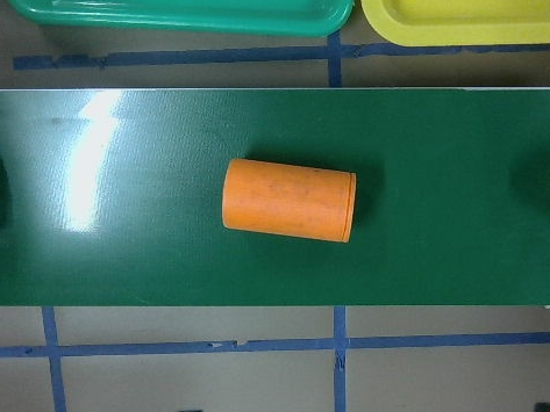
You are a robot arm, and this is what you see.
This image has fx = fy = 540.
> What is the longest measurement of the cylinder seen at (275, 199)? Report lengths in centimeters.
The span of the cylinder seen at (275, 199) along its longest direction is 8.0 centimetres.
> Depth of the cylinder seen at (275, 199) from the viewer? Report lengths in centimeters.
As far as I can tell, the cylinder seen at (275, 199) is 33.4 centimetres from the camera.
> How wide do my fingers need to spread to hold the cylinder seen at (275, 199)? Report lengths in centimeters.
Width-wise, the cylinder seen at (275, 199) comes in at 4.4 centimetres.
